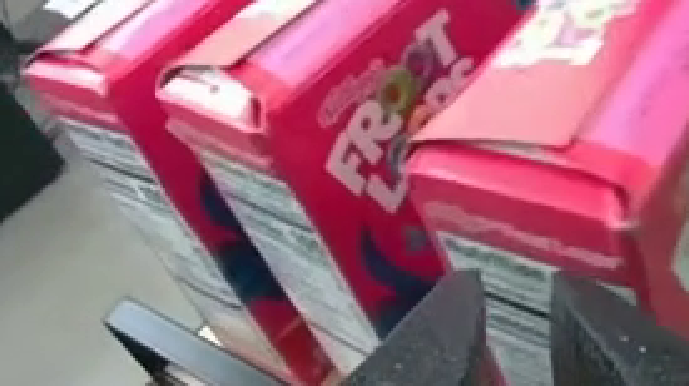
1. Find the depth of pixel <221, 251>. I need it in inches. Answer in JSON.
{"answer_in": 8.6}
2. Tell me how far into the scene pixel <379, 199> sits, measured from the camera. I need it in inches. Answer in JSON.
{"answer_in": 6.8}
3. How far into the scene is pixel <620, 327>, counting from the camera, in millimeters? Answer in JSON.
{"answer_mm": 83}
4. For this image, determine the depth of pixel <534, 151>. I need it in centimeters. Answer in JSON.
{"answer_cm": 11.2}
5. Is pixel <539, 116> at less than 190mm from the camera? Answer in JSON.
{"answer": true}
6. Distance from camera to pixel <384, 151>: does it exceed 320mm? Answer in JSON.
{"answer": false}
